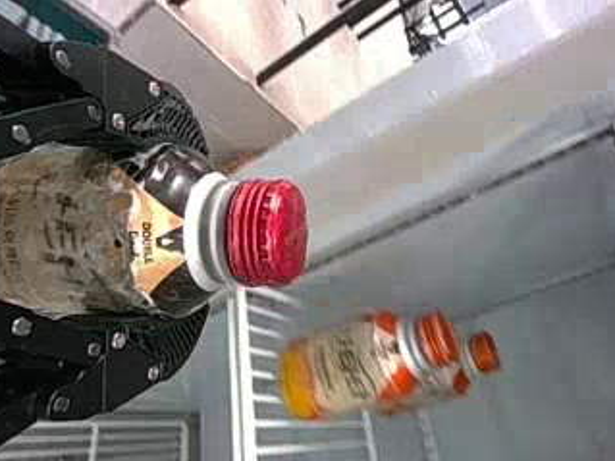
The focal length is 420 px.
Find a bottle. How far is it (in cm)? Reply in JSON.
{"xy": [128, 234], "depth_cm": 12.4}
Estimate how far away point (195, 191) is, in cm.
13.0
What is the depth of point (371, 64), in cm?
252.9
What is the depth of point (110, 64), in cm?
12.3
